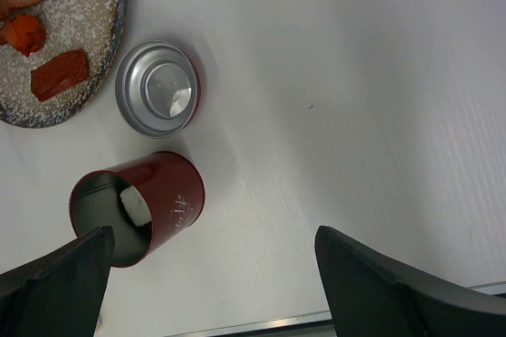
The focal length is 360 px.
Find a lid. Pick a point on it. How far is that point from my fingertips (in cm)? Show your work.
Where the fingertips would meet: pixel (213, 233), depth: about 14.9 cm
Lid: pixel (157, 84), depth: about 35.5 cm
Forward = object depth - fingertip depth = 35.5 - 14.9 = 20.6 cm
Right of the fingertips: about -5.8 cm
Down from the fingertips: about -12.1 cm
Total distance = sqrt(forward^2 + right^2 + down^2) = sqrt(20.6^2 + (-5.8)^2 + (-12.1)^2) = 24.6 cm
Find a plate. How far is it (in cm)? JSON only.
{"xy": [82, 15], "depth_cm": 36.0}
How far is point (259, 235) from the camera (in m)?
0.353
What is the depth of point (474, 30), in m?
0.253
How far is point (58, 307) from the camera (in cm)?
9.9
